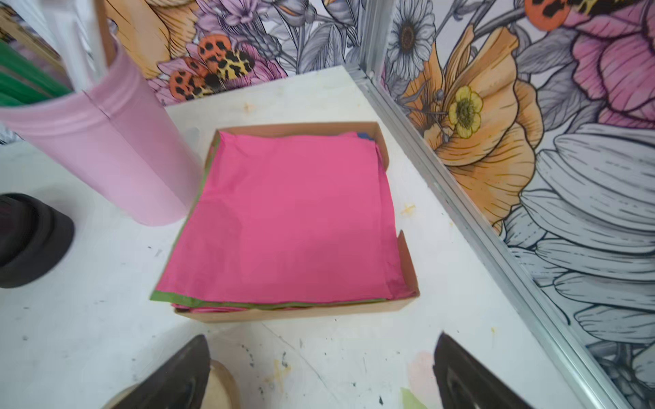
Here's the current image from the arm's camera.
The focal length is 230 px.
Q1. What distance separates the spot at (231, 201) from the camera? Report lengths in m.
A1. about 0.268 m

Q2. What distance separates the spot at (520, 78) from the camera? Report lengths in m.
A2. about 0.254 m

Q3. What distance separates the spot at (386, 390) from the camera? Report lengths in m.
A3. about 0.213 m

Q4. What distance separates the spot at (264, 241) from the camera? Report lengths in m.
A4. about 0.249 m

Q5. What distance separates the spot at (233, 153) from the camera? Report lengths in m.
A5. about 0.298 m

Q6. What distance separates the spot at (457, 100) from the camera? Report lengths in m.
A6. about 0.337 m

